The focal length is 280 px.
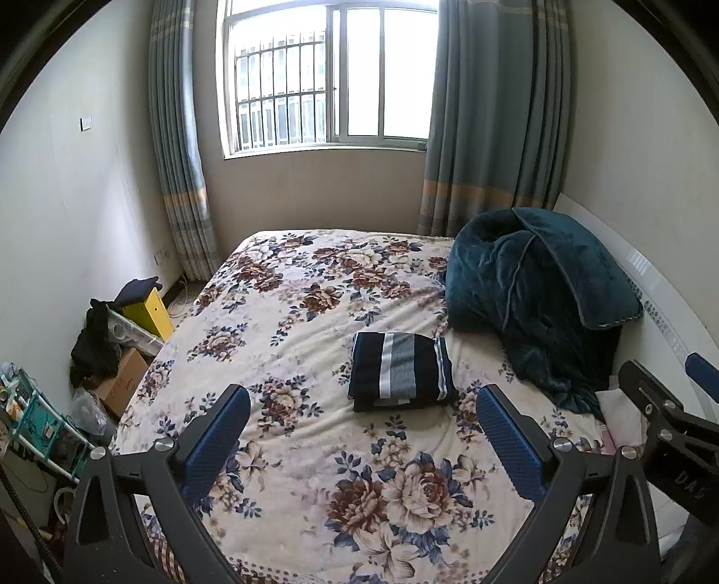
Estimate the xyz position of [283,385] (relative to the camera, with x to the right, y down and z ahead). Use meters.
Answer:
(-0.212, 0.224, 0.740)

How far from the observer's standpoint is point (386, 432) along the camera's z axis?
648mm

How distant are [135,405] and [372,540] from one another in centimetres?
80.5

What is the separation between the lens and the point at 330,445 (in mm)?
614

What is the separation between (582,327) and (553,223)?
1.382 ft

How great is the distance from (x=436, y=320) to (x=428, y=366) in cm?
27.5

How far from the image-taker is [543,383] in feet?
2.32

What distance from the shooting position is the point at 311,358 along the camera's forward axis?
0.82m

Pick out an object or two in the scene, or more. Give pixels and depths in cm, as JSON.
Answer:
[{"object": "bed", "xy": [315, 449], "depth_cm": 60.4}, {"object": "heaped teal blanket", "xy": [539, 291], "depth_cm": 78.2}]

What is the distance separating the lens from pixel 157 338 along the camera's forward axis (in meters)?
1.30

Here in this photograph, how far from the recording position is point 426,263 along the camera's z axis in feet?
4.03

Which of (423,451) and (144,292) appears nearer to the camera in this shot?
(423,451)

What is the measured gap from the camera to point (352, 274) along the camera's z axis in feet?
3.77

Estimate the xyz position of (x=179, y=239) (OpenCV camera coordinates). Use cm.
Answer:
(-125.7, -46.6, 160.7)

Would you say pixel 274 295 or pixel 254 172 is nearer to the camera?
pixel 274 295

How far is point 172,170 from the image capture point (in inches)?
50.65

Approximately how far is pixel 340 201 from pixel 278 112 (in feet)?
2.53

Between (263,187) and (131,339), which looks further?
(263,187)
